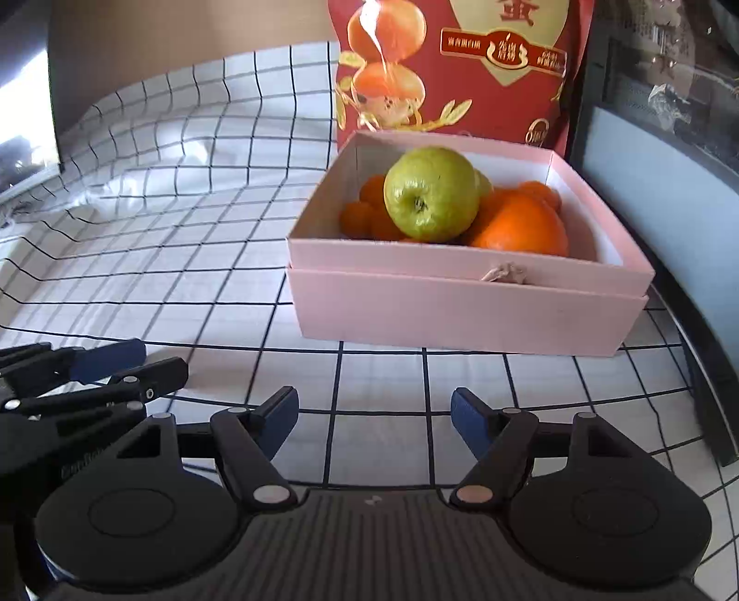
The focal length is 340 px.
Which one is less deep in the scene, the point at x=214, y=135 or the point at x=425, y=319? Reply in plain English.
Of the point at x=425, y=319 and the point at x=214, y=135, the one nearer the lens is the point at x=425, y=319.

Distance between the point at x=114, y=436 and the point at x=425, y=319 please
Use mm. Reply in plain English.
Between the point at x=114, y=436 and the point at x=425, y=319, the distance is 152 mm.

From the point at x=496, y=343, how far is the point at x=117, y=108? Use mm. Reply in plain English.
Going straight from the point at x=496, y=343 to the point at x=117, y=108 covers 588 mm.

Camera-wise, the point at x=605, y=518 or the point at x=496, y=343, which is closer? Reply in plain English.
Comparing how far the point at x=605, y=518 and the point at x=496, y=343 are from the camera, the nearer is the point at x=605, y=518.

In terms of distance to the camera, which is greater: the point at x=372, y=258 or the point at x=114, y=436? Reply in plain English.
From the camera's viewpoint, the farther of the point at x=372, y=258 and the point at x=114, y=436 is the point at x=372, y=258.

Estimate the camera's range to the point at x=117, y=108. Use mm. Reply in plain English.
Looking through the camera, the point at x=117, y=108 is about 348 mm away.

